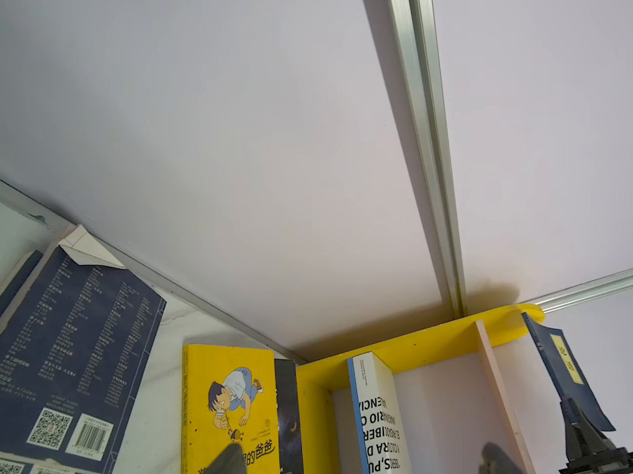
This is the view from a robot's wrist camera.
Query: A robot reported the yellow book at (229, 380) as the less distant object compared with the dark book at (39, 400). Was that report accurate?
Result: No.
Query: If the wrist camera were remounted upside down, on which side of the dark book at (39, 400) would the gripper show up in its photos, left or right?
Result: Left.
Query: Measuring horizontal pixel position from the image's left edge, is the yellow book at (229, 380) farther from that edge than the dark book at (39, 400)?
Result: Yes.
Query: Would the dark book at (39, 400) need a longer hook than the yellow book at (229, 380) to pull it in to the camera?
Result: No.
